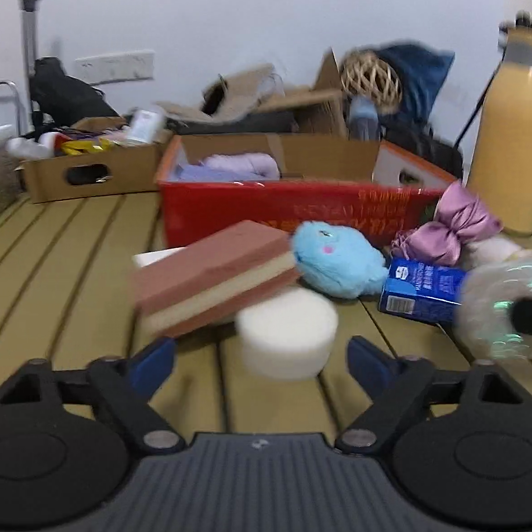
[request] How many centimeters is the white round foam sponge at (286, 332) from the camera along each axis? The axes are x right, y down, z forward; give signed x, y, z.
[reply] 1.4, 4.2, 18.8
